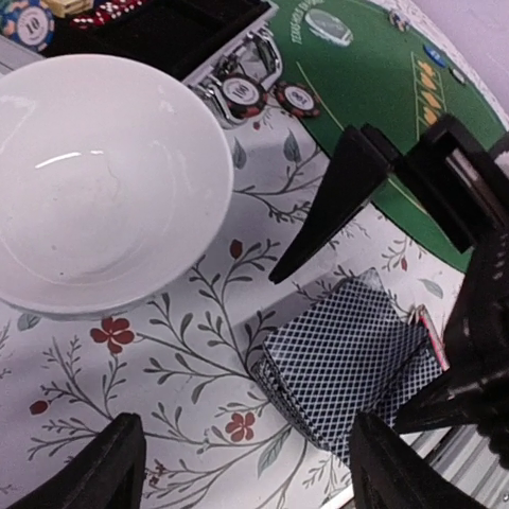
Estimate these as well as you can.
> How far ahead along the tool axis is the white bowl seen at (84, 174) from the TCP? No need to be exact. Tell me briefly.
Around 0.11 m forward.
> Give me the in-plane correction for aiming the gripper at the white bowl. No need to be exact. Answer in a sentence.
Move the gripper 0.09 m to the left and 0.05 m up.
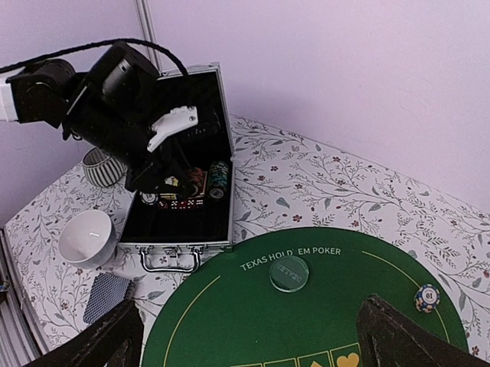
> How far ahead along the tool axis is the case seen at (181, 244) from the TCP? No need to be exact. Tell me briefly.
Around 0.26 m forward.
